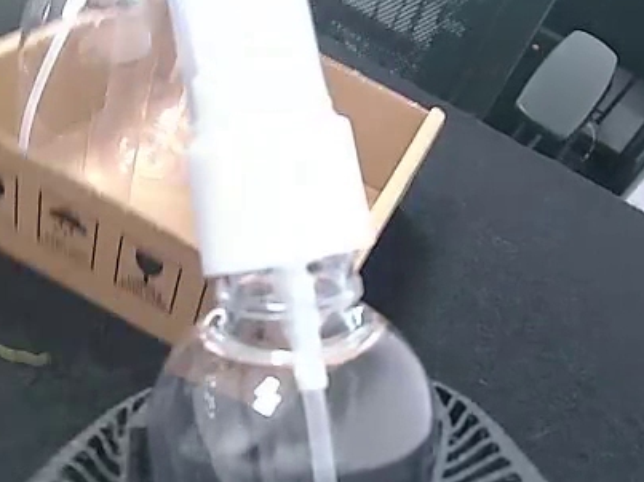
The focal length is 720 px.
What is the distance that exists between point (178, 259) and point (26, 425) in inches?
2.65

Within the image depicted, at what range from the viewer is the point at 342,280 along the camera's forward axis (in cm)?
9.3

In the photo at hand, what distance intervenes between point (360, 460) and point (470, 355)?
198 mm

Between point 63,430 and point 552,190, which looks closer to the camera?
point 63,430

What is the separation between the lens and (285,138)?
0.088 metres

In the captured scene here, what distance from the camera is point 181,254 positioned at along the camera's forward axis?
0.743 feet

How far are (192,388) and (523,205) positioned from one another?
0.296m

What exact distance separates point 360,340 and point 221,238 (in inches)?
0.94

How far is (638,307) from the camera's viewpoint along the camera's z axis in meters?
0.335

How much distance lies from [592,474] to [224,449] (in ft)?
0.678

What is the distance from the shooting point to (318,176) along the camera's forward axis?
0.089 meters

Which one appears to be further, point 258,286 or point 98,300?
point 98,300

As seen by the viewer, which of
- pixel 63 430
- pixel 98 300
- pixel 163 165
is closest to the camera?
pixel 63 430

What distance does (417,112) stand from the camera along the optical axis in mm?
330

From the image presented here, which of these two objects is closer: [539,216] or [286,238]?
[286,238]

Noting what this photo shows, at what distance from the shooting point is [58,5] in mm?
214

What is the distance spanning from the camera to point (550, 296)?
32.3cm

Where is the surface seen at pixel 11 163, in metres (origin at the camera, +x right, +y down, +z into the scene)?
(-0.099, -0.025, 0.228)

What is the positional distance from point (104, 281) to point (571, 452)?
0.578ft

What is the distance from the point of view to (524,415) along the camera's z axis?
27.0cm

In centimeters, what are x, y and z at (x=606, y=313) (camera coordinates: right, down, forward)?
(12.4, 3.2, 32.5)

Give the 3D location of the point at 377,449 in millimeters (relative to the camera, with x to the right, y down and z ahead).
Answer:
(7, 28, 95)

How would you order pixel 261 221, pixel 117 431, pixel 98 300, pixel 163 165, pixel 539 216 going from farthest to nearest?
1. pixel 539 216
2. pixel 163 165
3. pixel 98 300
4. pixel 117 431
5. pixel 261 221
